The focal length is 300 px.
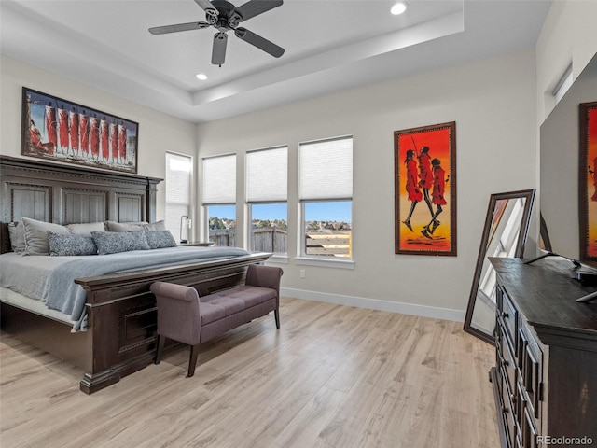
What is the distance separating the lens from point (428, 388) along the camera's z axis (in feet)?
6.89

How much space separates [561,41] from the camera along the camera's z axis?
237cm

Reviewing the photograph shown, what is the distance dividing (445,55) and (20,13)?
14.5 ft

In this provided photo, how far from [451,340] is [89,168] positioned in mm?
4992

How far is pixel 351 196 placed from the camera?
427 centimetres

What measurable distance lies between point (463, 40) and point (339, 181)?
212cm

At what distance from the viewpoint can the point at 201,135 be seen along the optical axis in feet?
18.7

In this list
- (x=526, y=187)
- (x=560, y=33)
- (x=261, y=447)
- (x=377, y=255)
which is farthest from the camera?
(x=377, y=255)

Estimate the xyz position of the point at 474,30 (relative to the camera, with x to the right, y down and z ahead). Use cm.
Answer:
(171, -188, 289)

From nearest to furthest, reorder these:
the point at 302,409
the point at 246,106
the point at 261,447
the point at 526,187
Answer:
the point at 261,447 → the point at 302,409 → the point at 526,187 → the point at 246,106

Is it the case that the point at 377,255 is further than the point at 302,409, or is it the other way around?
the point at 377,255

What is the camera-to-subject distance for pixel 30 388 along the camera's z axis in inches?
81.4

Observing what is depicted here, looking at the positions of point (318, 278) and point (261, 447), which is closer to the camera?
point (261, 447)

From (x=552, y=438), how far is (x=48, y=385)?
2852 millimetres

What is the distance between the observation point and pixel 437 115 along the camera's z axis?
11.9ft

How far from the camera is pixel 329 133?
14.3ft

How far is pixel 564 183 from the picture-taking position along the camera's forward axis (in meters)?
1.46

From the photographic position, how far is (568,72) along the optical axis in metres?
2.42

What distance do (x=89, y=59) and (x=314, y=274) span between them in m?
3.97

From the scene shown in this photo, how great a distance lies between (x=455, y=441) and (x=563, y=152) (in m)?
1.60

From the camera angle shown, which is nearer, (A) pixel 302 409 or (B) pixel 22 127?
(A) pixel 302 409

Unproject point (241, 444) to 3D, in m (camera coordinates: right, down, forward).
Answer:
(-0.30, 1.17, 1.58)

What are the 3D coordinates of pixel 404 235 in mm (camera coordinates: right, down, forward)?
(1356, 149, 3814)
